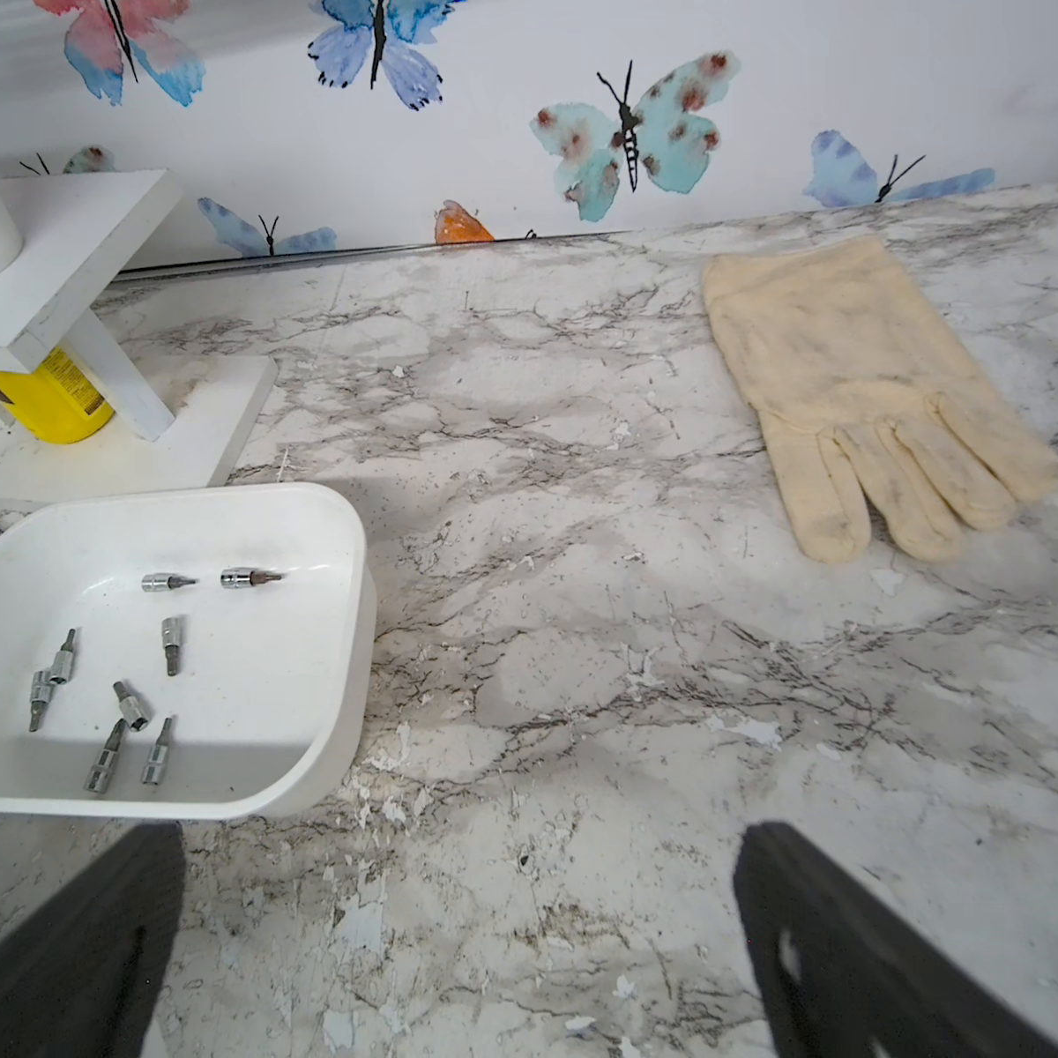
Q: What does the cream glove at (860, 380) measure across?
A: Probably around 13.7 cm.
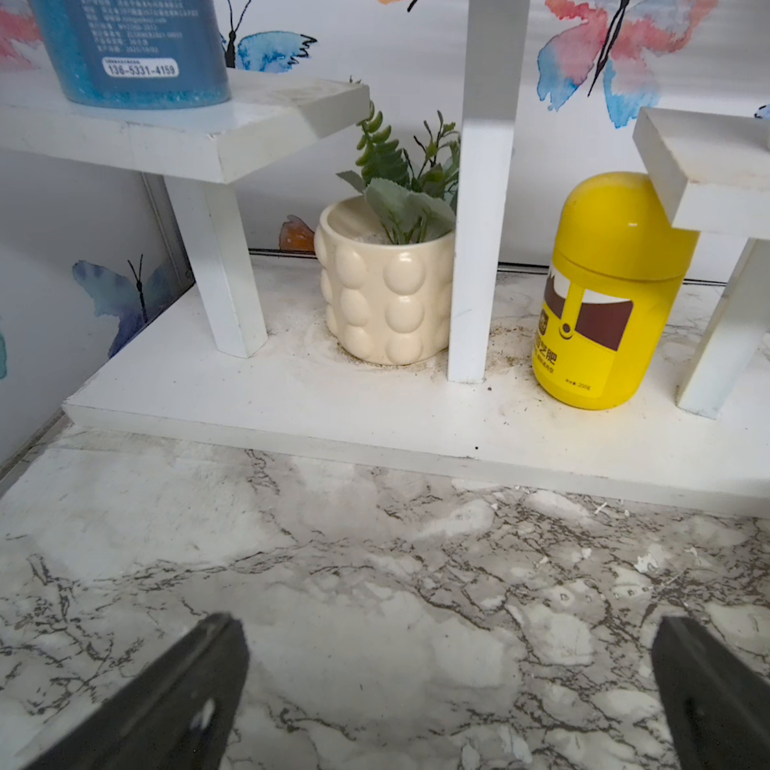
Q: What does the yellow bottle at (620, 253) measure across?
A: Probably around 6.7 cm.
